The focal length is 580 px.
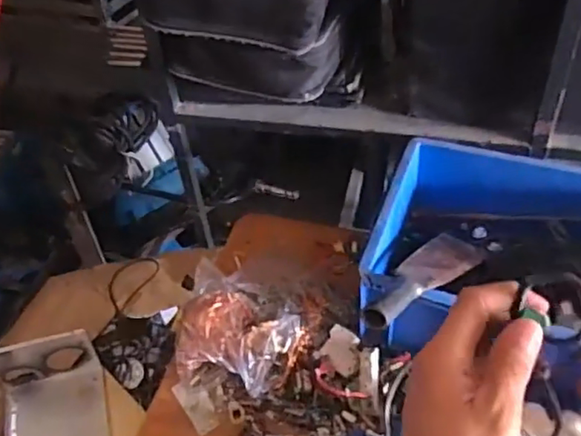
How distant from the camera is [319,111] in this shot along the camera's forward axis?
115.8 centimetres

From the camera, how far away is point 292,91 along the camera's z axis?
108.8 cm

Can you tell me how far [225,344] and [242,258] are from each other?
25.5cm

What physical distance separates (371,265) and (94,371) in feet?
2.46

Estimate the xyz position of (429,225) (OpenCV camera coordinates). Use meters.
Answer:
(0.278, 0.012, 1.204)

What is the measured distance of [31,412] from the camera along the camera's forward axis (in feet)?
4.09

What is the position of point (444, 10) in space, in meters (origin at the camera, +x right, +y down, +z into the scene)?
(0.251, -0.342, 0.940)

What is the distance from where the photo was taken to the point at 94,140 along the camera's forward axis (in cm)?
168.7

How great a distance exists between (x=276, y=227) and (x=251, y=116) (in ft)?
0.78

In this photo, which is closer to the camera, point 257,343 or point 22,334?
point 257,343

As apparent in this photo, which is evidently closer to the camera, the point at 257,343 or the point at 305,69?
the point at 257,343

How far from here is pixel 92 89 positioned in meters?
1.80

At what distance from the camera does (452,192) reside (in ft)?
3.92

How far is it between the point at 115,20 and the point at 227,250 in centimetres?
98.5

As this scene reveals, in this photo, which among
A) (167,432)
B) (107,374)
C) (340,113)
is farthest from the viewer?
(107,374)

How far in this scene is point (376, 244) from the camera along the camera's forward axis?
936mm

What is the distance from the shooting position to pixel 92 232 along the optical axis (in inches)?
65.43

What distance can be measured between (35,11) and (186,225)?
2.767 feet

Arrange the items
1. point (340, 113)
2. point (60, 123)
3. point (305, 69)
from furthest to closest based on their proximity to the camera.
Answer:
1. point (60, 123)
2. point (340, 113)
3. point (305, 69)

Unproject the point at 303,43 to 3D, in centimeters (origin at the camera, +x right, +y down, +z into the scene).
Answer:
(2.1, -30.0, 96.8)

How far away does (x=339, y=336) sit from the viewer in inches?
38.65

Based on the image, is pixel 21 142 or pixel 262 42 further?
pixel 21 142

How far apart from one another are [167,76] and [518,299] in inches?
39.06
